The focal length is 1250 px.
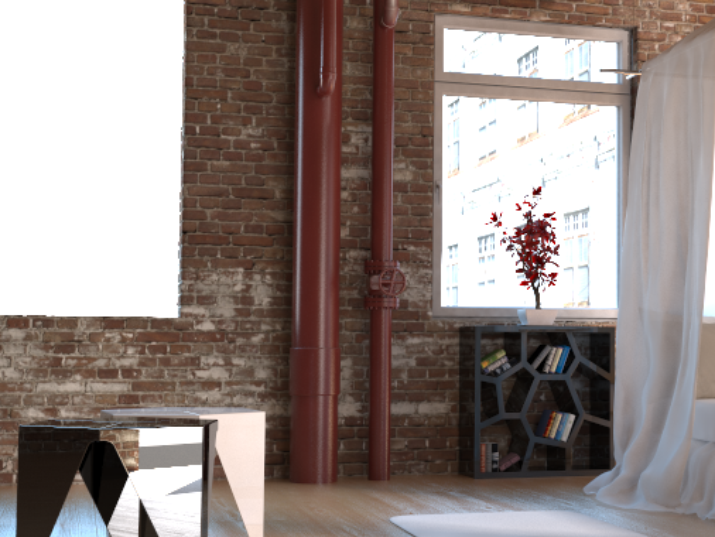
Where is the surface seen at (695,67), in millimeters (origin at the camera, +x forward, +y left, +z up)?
(5501, -1515, 904)

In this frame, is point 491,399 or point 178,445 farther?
point 491,399

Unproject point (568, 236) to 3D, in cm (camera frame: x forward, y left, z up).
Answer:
(744, -128, 19)

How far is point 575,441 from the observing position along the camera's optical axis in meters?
7.28

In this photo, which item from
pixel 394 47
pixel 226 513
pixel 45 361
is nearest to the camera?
pixel 226 513

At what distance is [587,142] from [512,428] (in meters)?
1.81

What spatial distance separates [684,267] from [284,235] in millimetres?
2335

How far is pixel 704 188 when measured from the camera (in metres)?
5.36

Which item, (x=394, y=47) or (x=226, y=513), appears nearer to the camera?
(x=226, y=513)

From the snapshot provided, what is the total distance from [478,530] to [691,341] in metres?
1.35

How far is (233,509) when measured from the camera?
5.58 meters

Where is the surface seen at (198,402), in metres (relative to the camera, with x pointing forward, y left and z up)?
(6.82, 0.85, -0.72)

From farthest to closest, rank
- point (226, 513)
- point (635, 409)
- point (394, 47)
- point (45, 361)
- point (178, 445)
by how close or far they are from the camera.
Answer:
point (394, 47) > point (45, 361) > point (635, 409) > point (226, 513) > point (178, 445)

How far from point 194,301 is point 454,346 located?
1.50 meters

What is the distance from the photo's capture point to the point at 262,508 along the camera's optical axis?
447 cm

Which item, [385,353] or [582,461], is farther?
[582,461]

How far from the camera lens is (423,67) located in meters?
7.22

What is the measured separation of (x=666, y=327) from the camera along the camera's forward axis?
5679 millimetres

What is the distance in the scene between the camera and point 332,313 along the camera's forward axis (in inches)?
264

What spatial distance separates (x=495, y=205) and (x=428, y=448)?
1482 mm

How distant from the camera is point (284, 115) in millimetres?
7023

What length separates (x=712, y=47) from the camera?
5361mm

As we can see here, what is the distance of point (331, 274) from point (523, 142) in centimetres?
155
